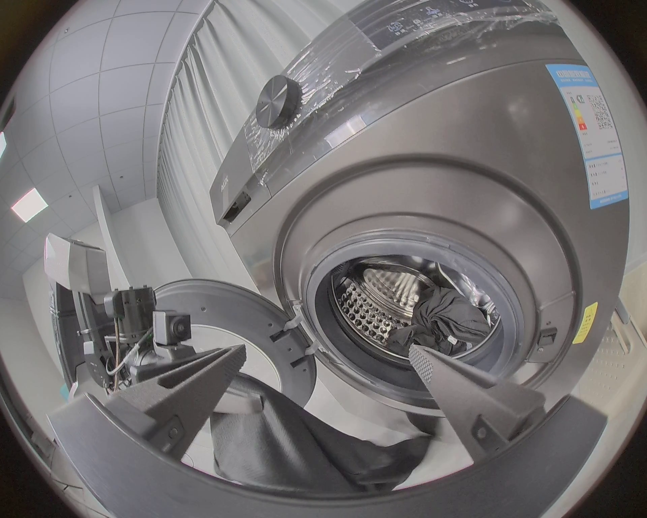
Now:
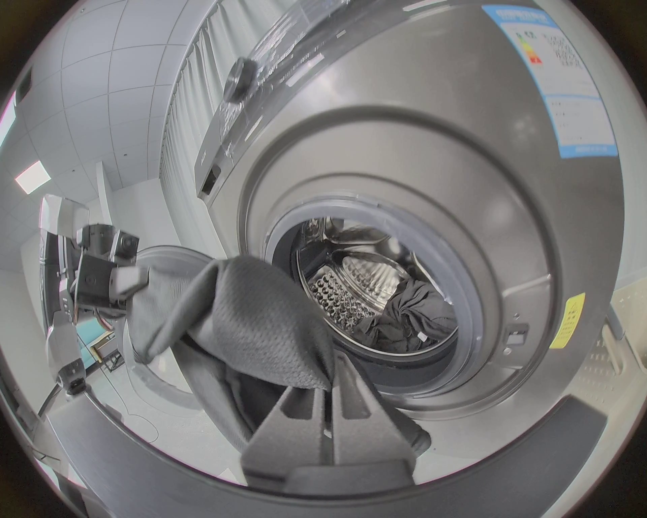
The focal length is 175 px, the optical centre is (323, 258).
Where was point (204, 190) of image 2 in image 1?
[226, 218]
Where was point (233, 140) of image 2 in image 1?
[269, 168]
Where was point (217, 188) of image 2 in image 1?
[246, 216]
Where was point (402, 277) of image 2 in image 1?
[425, 284]
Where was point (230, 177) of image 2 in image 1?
[265, 207]
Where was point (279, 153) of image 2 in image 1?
[332, 187]
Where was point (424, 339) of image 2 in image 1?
[454, 342]
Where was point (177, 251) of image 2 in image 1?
[204, 285]
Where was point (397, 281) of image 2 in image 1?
[419, 288]
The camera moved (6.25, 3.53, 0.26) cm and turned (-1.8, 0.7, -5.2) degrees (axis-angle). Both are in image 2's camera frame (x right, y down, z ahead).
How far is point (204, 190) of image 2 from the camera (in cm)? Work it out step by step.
Match in image 1: (226, 218)
Lens distortion: too large to triangulate
Estimated depth ≈ 31.1 cm
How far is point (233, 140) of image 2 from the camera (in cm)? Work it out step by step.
Match in image 1: (269, 168)
Lens distortion: too large to triangulate
Estimated depth ≈ 19.0 cm
